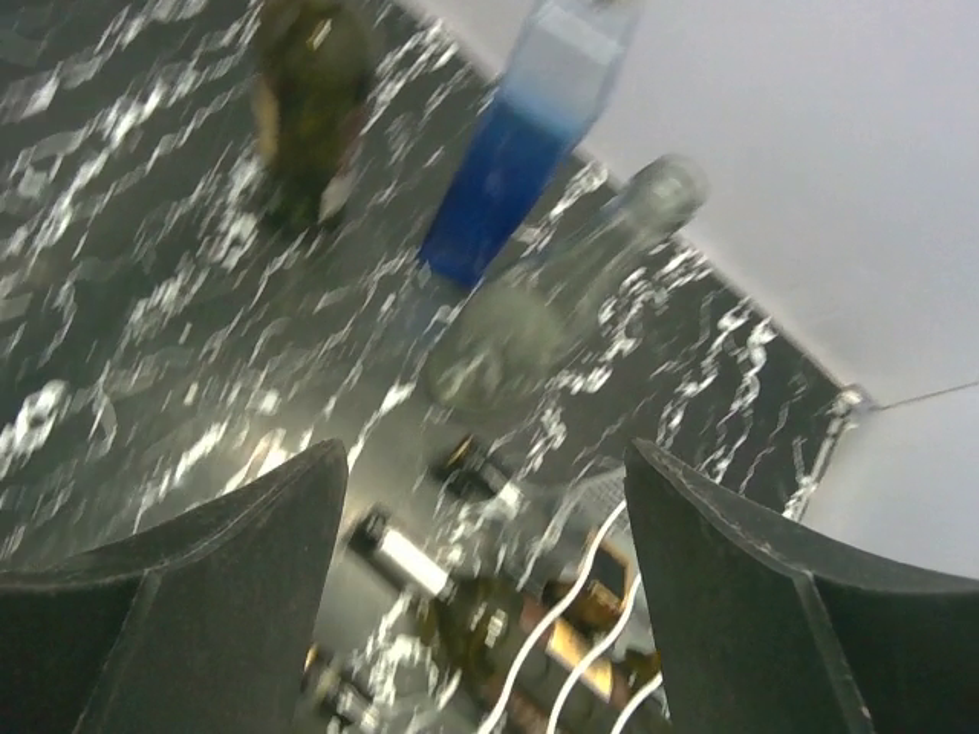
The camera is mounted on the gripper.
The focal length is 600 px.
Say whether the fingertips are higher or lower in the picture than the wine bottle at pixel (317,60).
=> Lower.
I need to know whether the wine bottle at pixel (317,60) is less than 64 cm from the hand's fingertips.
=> Yes.
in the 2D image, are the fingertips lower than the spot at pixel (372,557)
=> No.
